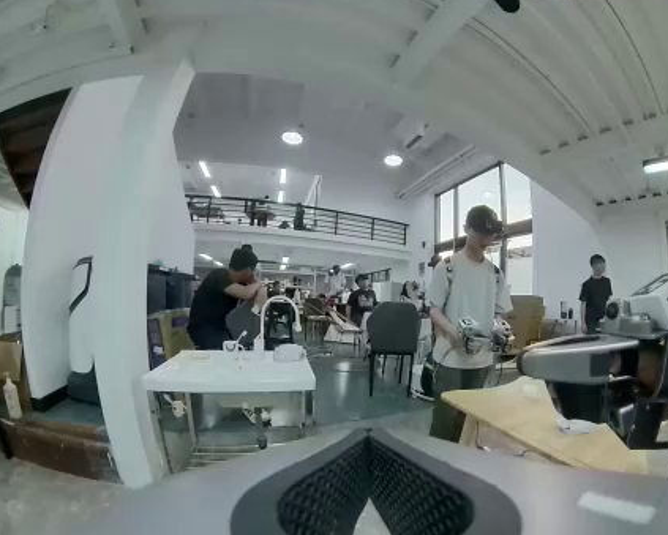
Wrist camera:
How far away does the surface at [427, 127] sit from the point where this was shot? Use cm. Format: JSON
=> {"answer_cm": 512.7}
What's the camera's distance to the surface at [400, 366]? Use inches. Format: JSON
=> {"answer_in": 83.2}
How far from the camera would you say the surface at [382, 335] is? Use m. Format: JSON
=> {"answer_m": 1.752}
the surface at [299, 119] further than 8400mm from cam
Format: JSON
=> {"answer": false}
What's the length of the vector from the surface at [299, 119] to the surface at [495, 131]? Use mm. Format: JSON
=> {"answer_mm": 5446}
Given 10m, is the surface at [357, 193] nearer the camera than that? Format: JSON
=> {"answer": true}
